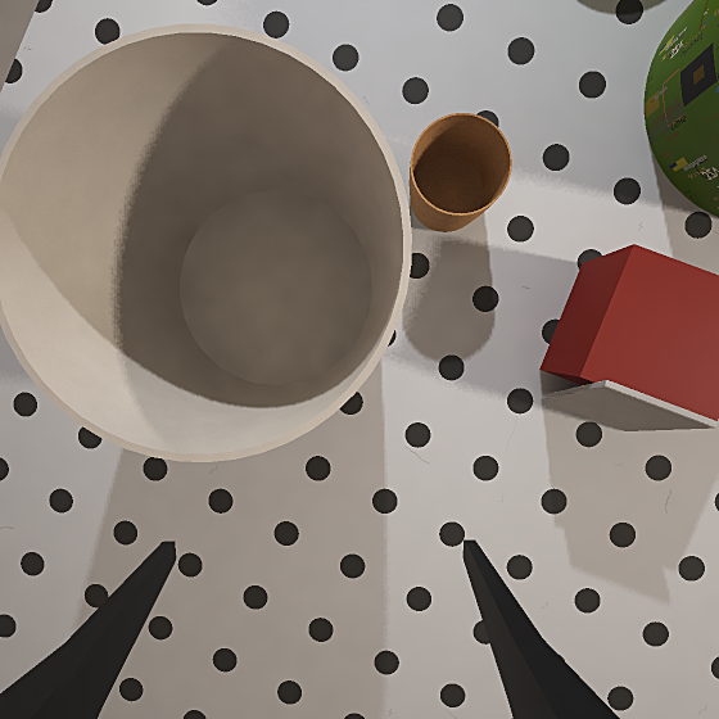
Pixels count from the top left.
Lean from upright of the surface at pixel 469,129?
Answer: 3°
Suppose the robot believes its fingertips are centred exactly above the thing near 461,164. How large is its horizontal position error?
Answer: 17.6cm
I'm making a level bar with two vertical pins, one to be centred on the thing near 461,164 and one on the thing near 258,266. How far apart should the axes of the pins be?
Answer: 13.1cm
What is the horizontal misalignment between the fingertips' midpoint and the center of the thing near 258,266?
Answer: 11.4cm
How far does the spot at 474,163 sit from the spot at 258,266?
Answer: 15.7cm
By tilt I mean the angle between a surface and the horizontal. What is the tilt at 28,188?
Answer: 89°
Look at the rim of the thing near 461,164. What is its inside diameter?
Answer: 5.4cm
